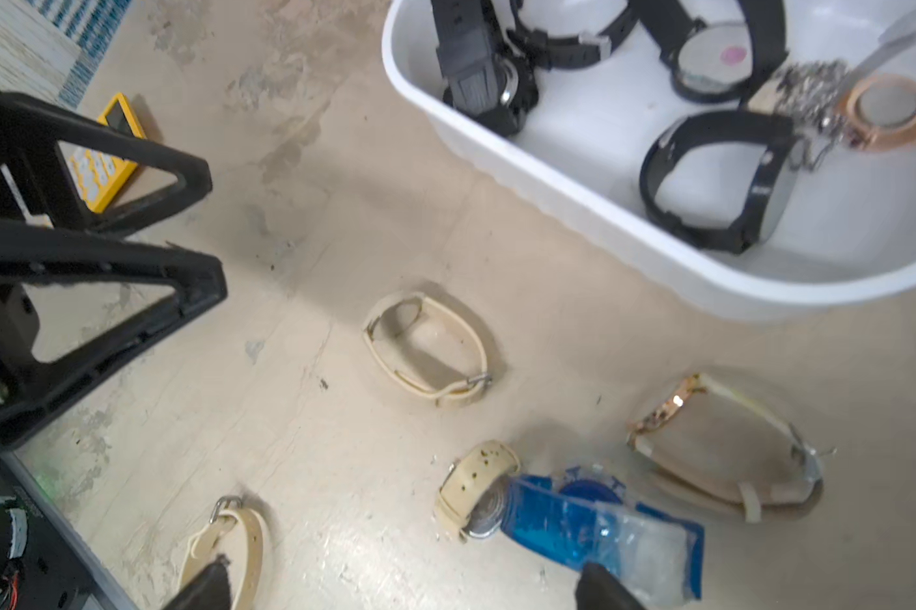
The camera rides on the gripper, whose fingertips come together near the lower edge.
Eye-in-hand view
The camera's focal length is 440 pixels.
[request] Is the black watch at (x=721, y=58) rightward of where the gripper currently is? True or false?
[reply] true
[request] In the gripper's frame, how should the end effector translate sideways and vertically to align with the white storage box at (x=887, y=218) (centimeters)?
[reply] Shift 19.9 cm to the right and 5.1 cm up.
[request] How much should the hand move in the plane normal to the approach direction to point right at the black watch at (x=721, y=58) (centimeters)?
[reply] Aligning the claw with the black watch at (x=721, y=58) in the gripper frame takes 15.7 cm to the right and 11.0 cm up.
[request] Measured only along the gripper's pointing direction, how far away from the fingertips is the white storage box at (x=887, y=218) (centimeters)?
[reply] Roughly 12.4 cm.
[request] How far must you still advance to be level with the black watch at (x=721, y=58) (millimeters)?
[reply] Something like 195 mm.
